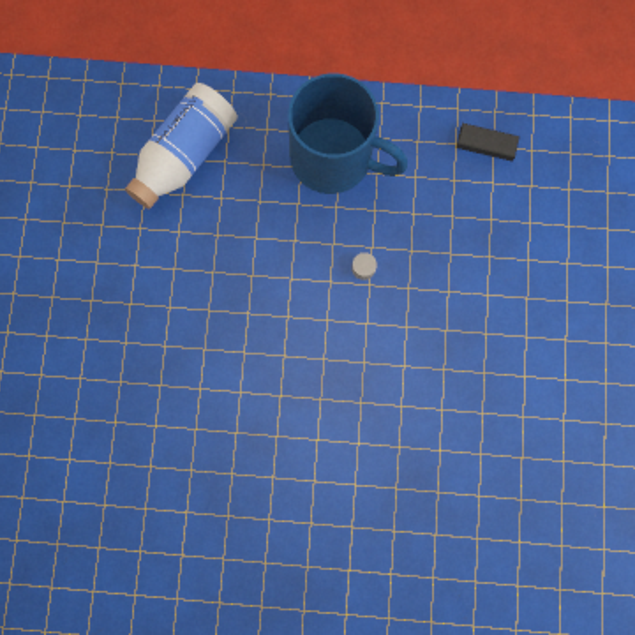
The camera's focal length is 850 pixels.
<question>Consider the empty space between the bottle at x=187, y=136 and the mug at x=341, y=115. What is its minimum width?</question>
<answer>2 inches</answer>
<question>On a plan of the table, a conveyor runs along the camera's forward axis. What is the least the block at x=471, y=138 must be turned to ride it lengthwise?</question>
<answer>80 degrees</answer>
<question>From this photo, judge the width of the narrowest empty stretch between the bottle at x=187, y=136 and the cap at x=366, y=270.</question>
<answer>7 inches</answer>
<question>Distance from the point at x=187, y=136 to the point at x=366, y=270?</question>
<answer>8 inches</answer>
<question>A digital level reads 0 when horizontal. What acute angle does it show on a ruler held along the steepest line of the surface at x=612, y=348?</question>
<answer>0 degrees</answer>
